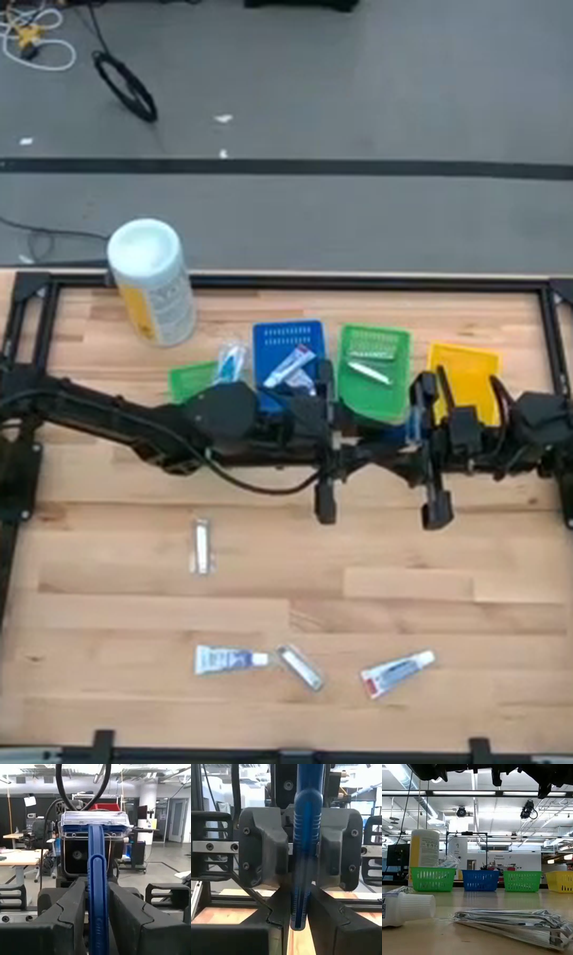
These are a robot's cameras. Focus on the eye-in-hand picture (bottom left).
- Distance from the end of the fingers to the slim blue toothbrush @ column 96, row 870, please. Reply in plain English.
- Approximately 0.7 inches.
